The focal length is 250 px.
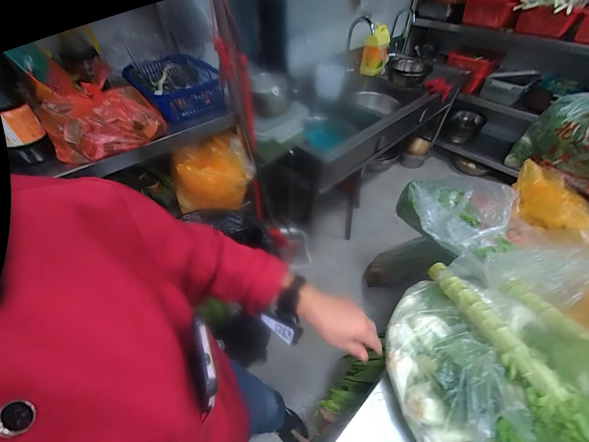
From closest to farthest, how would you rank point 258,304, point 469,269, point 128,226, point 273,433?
point 128,226, point 258,304, point 469,269, point 273,433

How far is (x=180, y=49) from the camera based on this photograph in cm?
91.9

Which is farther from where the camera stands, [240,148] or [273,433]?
[273,433]

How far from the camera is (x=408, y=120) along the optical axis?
5.231 feet

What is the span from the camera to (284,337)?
1.309 feet

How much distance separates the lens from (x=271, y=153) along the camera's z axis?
1.093m

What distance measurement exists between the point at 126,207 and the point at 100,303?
8.2cm

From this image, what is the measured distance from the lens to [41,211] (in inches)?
6.70

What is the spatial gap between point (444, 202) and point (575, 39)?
6.819 feet

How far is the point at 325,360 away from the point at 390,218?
115.2 centimetres

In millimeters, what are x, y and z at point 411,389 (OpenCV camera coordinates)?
(223, 321, 475)

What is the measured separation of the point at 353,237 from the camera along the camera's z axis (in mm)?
1881

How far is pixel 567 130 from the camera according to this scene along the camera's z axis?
0.917 m

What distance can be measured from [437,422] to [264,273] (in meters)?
0.403

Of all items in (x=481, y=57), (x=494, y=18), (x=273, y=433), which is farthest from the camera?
(x=481, y=57)

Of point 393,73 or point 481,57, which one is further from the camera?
point 481,57

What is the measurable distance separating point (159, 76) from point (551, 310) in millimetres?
1321

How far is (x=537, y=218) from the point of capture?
2.642 feet

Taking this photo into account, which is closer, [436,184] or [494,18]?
[436,184]

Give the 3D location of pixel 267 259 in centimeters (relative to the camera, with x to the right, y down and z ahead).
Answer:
(-4.5, 6.5, 41.7)

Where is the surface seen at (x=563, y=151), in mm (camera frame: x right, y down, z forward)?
(1008, -262, 934)

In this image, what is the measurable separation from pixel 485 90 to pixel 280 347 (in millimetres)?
2644

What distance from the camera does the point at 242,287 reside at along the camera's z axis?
38.1 cm
